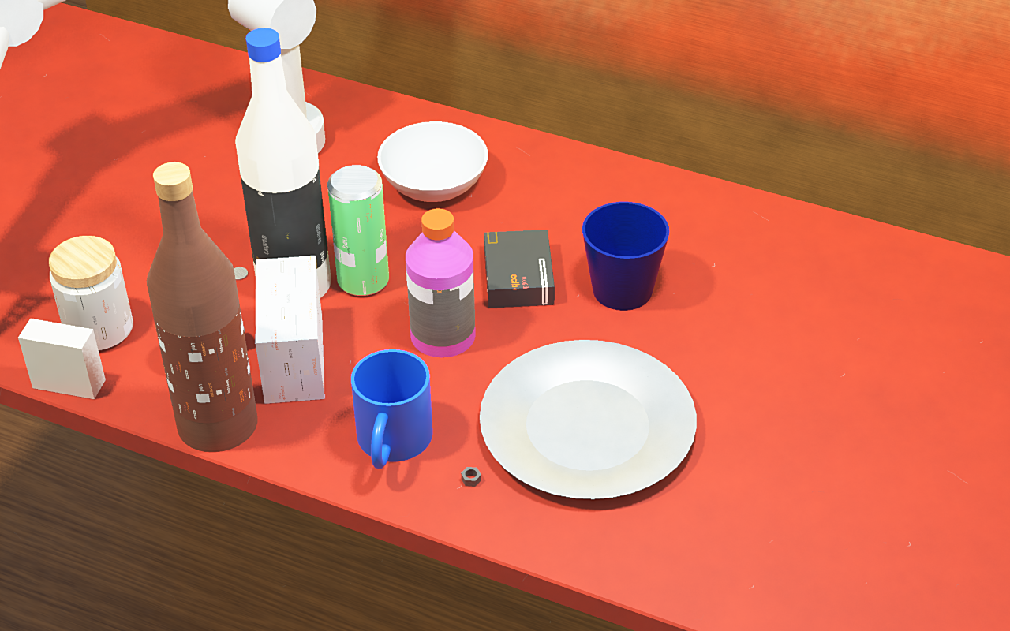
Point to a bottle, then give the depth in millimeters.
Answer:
(280, 166), 1603 millimeters

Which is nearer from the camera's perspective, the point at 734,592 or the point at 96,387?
the point at 734,592

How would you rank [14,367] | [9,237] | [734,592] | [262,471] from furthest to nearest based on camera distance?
[9,237], [14,367], [262,471], [734,592]

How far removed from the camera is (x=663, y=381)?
1629mm

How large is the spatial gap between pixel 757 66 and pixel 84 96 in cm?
77.6

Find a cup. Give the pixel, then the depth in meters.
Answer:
(624,239), 1.737 meters

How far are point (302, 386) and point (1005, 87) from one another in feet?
2.556

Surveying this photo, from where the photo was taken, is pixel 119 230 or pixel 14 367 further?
pixel 119 230

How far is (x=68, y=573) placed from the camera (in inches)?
99.68

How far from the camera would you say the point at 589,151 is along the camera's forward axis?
1907 mm

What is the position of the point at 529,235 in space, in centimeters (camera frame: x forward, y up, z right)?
(176.4, 8.3, 2.5)

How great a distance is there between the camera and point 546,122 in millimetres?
2047

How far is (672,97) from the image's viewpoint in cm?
194.2

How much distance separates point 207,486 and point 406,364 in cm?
115.7

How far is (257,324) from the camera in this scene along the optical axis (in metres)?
1.591

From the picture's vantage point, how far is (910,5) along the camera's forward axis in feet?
5.703

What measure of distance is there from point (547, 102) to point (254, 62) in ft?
1.802

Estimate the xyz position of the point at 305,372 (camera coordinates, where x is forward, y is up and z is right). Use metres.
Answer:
(1.607, -0.054, -0.187)

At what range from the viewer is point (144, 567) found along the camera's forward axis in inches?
99.96
